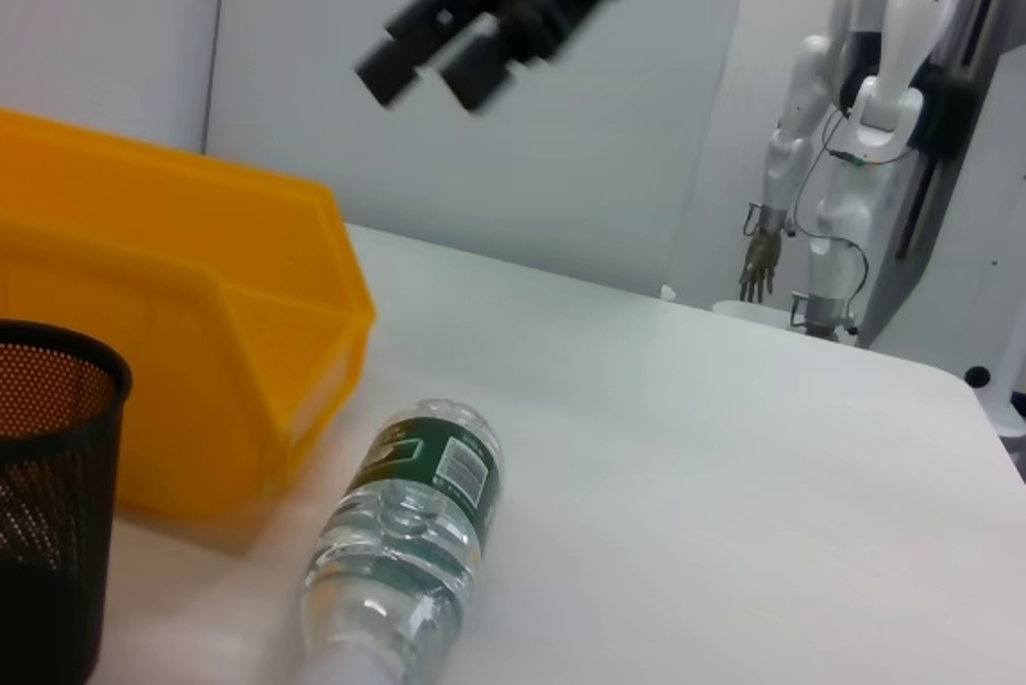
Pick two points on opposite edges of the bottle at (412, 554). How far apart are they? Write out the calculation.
True size ≈ 5.6 cm
Endpoints: (326, 527), (476, 574)
Apparent size = √((476 − 326)² + (574 − 527)²) = 157 px
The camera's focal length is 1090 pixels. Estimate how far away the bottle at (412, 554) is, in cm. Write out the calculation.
Distance from the camera = focal length × true size ÷ apparent size = 1090 × 5.6 ÷ 157 = 38.9 cm
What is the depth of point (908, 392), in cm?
74.3
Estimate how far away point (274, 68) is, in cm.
88.4
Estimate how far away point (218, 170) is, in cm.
53.4
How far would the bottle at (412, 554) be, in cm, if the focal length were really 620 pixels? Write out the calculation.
Distance from the camera = focal length × true size ÷ apparent size = 620 × 5.6 ÷ 157 = 22.1 cm
